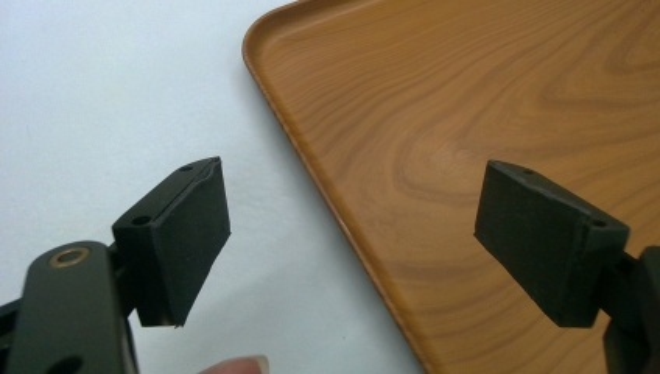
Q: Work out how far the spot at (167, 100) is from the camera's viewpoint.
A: 0.19 metres
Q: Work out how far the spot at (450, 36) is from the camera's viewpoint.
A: 0.20 metres
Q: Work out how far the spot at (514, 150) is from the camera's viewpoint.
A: 0.16 metres
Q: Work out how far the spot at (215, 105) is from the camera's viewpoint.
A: 0.18 metres
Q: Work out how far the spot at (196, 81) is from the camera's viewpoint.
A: 0.19 metres
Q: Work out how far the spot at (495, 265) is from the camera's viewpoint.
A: 0.14 metres
